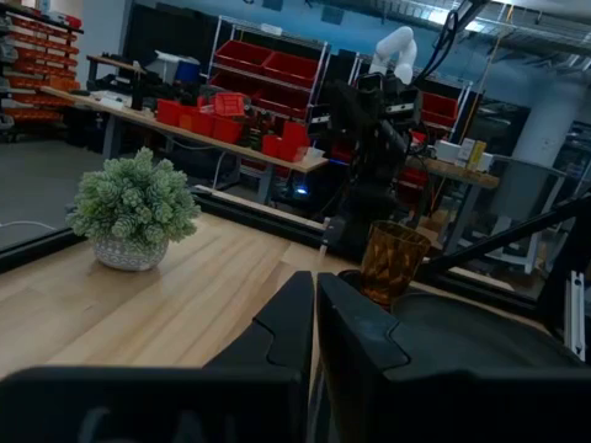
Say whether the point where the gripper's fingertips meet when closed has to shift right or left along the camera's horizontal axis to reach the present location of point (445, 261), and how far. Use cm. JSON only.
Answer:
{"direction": "right", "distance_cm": 26.6}

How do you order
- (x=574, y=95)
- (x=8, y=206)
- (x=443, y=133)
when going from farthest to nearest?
(x=574, y=95) → (x=443, y=133) → (x=8, y=206)

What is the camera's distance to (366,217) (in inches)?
30.05

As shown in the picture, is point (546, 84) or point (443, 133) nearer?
point (443, 133)

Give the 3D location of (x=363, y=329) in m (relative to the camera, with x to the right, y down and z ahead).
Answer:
(0.012, 0.020, 0.073)

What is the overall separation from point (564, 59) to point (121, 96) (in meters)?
4.185

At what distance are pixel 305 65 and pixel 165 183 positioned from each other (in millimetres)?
3437

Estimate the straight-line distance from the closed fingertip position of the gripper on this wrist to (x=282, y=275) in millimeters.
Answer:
509

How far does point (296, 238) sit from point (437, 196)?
2.628 m

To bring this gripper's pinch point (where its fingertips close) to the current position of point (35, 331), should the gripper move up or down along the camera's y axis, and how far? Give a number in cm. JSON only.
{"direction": "down", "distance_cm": 7.8}

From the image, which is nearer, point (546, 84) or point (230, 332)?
point (230, 332)

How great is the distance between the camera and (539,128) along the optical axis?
13.807ft

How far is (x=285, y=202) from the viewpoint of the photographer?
2.866 meters

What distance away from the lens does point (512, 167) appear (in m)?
2.377

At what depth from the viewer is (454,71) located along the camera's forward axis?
421.8 centimetres

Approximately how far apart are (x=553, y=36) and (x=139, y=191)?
452.7 centimetres

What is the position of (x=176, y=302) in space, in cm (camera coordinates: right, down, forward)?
(-13.9, 9.4, 45.9)

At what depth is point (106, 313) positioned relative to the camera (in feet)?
1.314

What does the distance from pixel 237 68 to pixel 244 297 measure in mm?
3426

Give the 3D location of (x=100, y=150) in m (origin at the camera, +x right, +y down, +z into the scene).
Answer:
(-2.077, -0.753, 4.167)

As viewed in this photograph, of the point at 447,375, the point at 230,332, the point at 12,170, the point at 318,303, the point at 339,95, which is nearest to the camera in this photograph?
the point at 447,375

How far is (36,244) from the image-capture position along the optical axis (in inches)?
18.33

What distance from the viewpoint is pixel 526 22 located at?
12.350 ft

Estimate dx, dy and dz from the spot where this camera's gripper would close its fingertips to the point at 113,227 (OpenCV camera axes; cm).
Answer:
(-20.3, -1.4, 31.4)

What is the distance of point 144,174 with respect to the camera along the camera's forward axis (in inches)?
17.79

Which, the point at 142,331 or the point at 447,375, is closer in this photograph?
the point at 447,375

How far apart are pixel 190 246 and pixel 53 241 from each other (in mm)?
190
